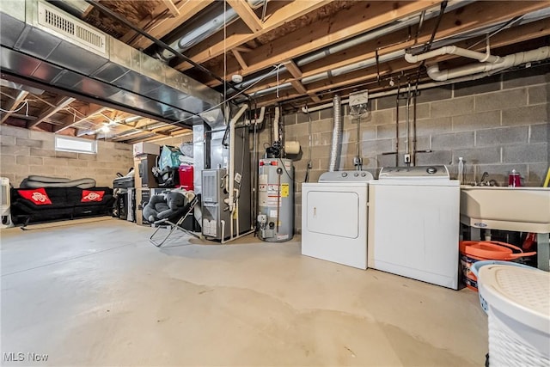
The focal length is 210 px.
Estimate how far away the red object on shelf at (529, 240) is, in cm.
200.6
